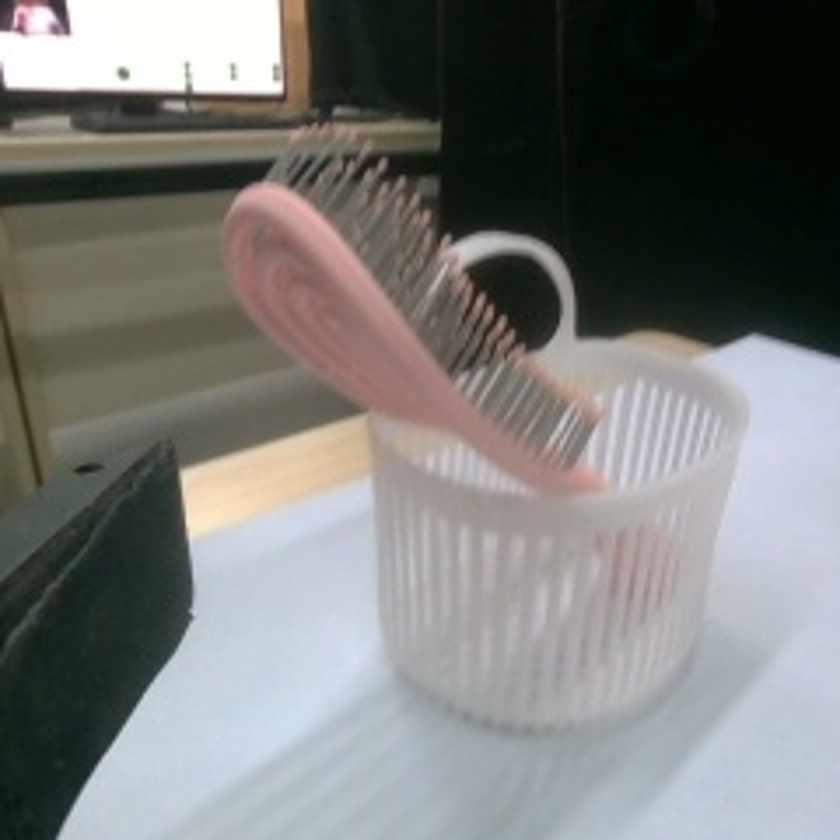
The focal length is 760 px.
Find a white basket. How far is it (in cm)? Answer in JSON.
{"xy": [544, 586], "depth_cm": 21.1}
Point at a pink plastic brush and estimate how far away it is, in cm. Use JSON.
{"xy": [358, 292], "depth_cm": 14.9}
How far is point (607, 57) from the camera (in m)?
1.433
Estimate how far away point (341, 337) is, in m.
0.176
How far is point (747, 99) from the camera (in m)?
1.257
